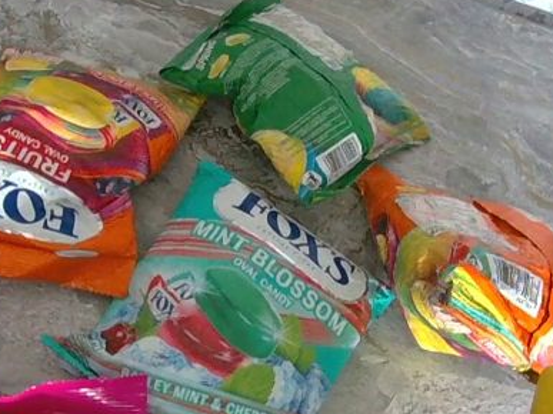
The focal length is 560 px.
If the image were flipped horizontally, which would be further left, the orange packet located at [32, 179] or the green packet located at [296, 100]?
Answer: the green packet
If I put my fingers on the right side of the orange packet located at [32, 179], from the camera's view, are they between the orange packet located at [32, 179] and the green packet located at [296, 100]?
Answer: yes
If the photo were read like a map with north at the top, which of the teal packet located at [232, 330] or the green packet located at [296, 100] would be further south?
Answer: the teal packet
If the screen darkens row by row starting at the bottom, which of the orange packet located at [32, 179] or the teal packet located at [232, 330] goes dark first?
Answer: the teal packet
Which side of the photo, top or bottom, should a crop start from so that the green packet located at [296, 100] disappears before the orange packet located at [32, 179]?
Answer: top
